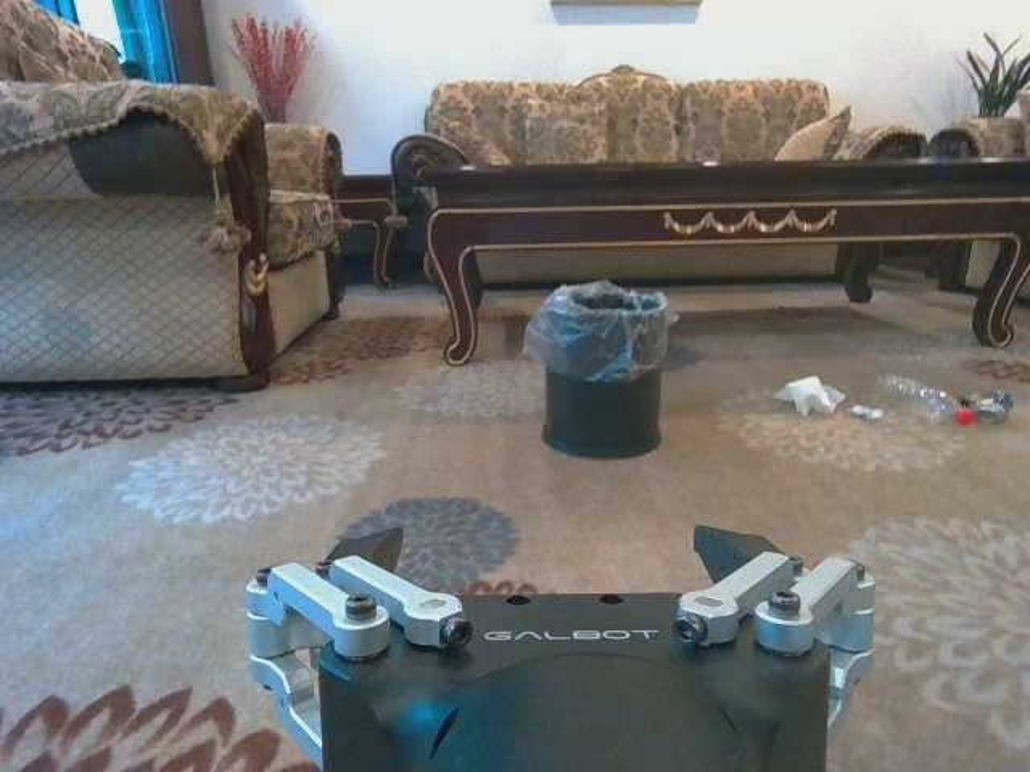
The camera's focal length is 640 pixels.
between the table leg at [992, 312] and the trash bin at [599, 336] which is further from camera table leg
